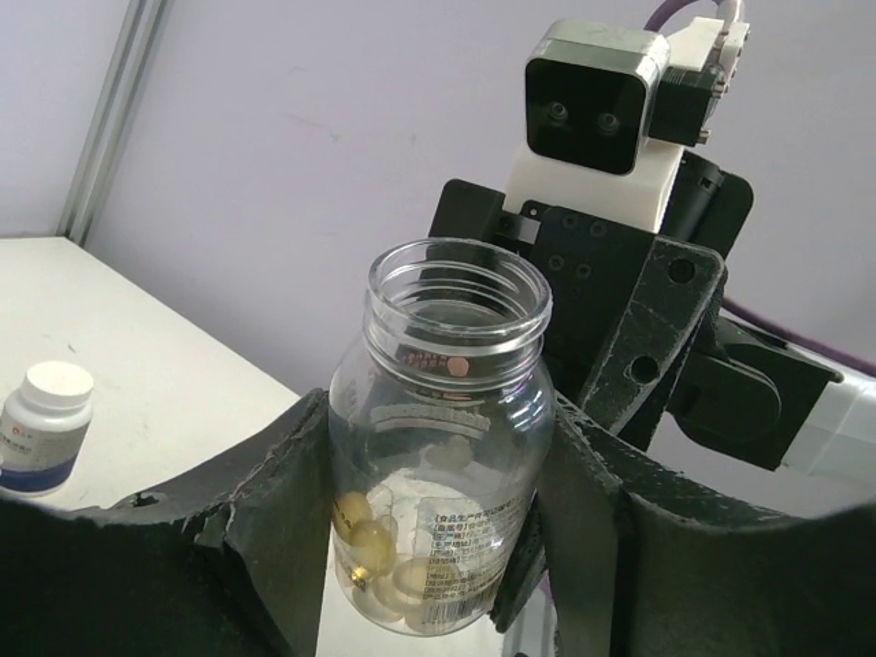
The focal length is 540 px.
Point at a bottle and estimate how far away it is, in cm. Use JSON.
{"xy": [442, 390], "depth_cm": 9.7}
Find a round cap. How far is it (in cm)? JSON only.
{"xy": [56, 383], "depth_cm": 35.1}
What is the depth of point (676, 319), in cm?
15.9
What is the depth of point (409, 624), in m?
0.127
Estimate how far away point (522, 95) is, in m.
0.572
